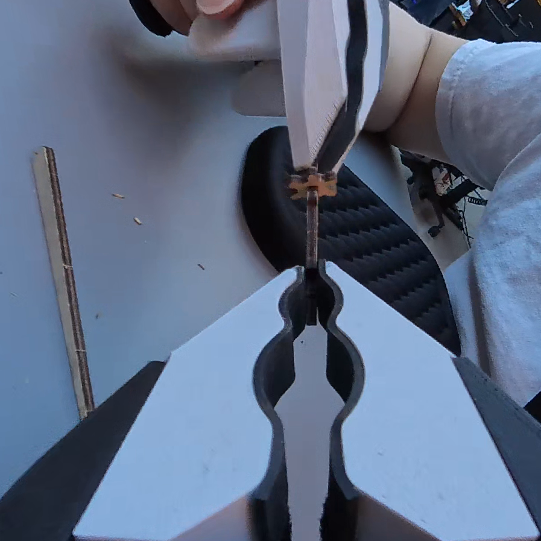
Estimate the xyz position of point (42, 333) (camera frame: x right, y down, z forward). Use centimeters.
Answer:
(-6.3, 1.9, 14.4)

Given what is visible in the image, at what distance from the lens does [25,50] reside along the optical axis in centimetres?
20.4

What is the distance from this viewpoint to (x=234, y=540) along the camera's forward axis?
67 millimetres

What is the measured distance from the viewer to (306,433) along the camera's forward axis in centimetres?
19.3

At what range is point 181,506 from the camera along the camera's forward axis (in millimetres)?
67

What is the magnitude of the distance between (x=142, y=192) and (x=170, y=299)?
4.9 centimetres

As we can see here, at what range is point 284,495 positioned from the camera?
0.08 meters

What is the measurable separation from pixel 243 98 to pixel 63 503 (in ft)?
0.56

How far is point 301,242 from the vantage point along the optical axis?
23.8 cm

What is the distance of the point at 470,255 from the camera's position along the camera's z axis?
0.37 metres

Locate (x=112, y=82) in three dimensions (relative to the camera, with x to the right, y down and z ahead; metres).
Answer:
(-0.068, -0.082, 0.232)

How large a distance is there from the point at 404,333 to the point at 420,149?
404 mm

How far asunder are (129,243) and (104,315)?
3.5 cm

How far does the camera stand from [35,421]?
129 mm

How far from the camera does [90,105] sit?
213mm

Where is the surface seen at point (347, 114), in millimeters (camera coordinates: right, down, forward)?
(27, -51, 164)
